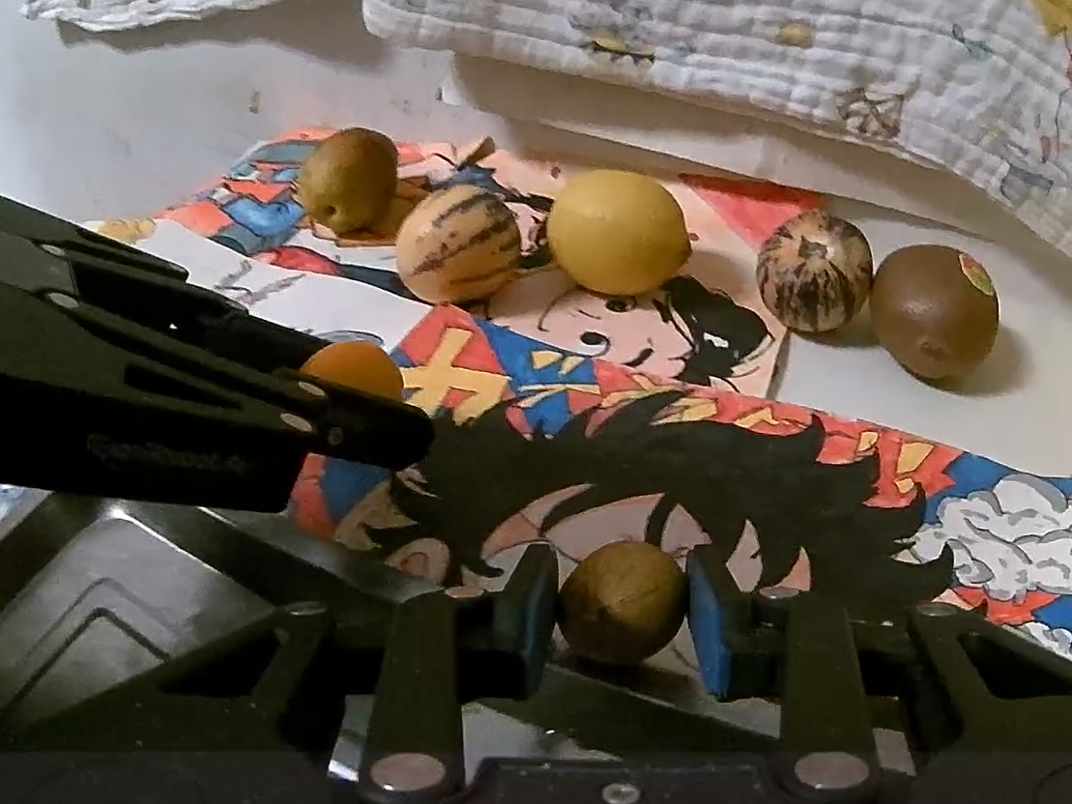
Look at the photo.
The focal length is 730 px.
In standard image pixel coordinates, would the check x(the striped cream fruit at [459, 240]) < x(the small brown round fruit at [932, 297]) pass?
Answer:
yes
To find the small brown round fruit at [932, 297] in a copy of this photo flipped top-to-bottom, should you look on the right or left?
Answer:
right
